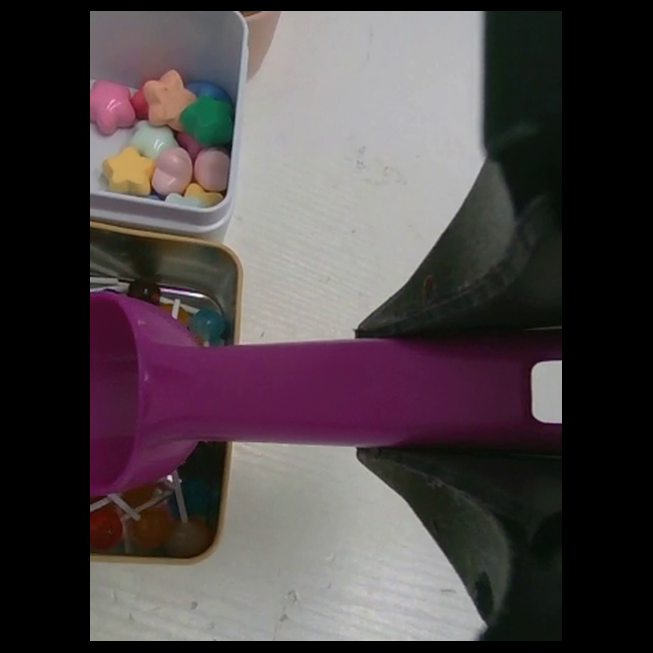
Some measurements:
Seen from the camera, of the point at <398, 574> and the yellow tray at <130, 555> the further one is the point at <398, 574>.
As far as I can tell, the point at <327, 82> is 32.9 cm from the camera.
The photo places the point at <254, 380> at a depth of 13.1 cm.
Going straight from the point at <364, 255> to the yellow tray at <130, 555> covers 17.4 cm.
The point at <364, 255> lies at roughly 29.7 cm from the camera.
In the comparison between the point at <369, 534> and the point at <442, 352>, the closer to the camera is the point at <442, 352>.
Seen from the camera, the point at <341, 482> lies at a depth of 25.2 cm.
